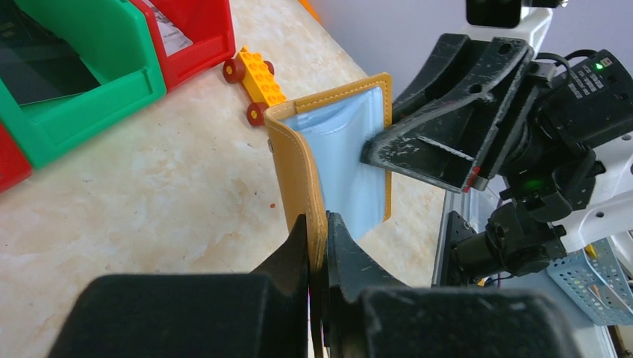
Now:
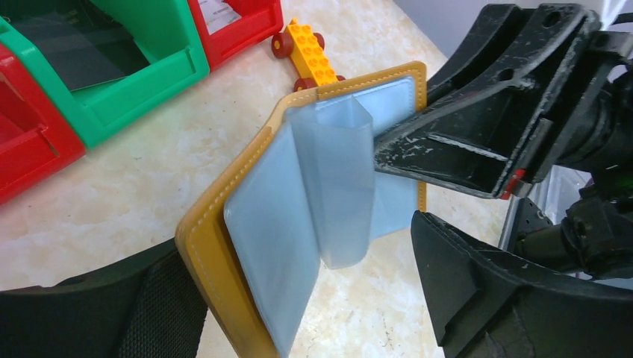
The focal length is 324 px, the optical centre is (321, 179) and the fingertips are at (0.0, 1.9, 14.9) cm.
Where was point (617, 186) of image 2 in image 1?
[526, 187]
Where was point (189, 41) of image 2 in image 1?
[147, 61]
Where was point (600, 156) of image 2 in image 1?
[519, 162]
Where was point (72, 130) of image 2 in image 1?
[19, 148]
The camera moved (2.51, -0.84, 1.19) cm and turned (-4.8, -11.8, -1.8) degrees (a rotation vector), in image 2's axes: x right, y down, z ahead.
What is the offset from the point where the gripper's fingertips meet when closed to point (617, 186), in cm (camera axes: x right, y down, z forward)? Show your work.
Same point in image 1: (526, 187)
Lens distortion: too large to triangulate
Depth by eye ≈ 23.2 cm
Right of the camera ≈ 21.5 cm
Down from the camera ≈ 0.5 cm
Offset = (right, down, depth) − fingertips = (21.5, 0.5, 23.2) − (0.0, 1.9, 14.9) = (21.5, -1.4, 8.3) cm
Is that point where the fingertips would close? no
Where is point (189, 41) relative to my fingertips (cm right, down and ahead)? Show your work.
Same point in image 1: (147, 61)
Lens distortion: small
Without the rotation = (147, 61) rotated by (4.8, 11.8, 1.8) degrees = (225, 36)
Parallax in x = 225 − 189 = 36 px
Pixels from centre = 225 − 321 = -96 px
Depth = (focal length × move right − pixels from centre × move ahead) ÷ parallax = (324 × 2.51 − (-96) × 1.19) ÷ 36 = (813.24 − (-114.24)) ÷ 36 = 927.48 ÷ 36 = 25.8 cm
Right of the camera = (x − centre x) × depth ÷ focal length = (189 − 321) × 25.8 ÷ 324 = -10.5 cm
Down from the camera = (y − centre y) × depth ÷ focal length = (41 − 179) × 25.8 ÷ 324 = -11.0 cm
Offset = (right, down, depth) − fingertips = (-10.5, -11.0, 25.8) − (0.0, 1.9, 14.9) = (-10.5, -12.9, 10.9) cm
Is that point where the fingertips would close? no
